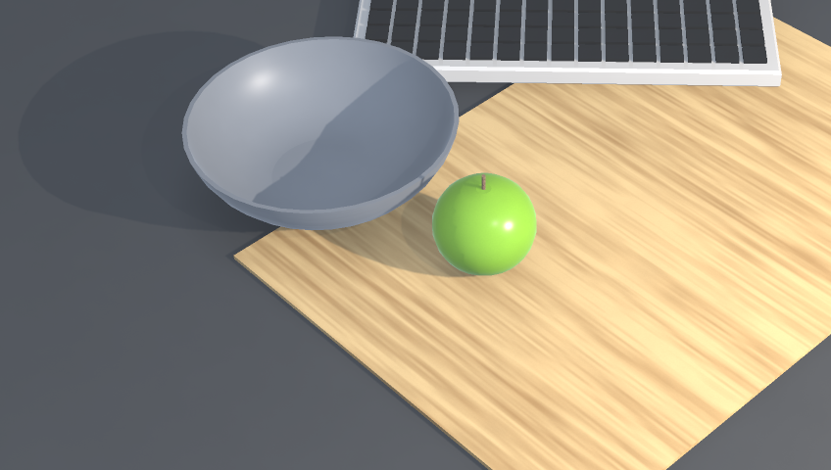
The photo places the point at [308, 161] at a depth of 105.6cm.
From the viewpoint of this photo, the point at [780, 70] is 109.2cm away.
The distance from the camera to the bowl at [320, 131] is 107.7cm.
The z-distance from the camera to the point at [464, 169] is 105.0cm.
